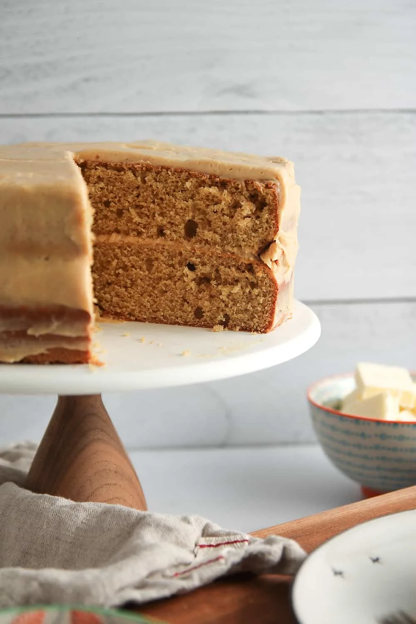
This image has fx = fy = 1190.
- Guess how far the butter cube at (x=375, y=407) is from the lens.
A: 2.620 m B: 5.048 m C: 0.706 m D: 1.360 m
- C: 0.706 m
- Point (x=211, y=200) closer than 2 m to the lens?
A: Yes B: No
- A: Yes
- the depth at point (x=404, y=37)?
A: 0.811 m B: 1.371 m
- A: 0.811 m
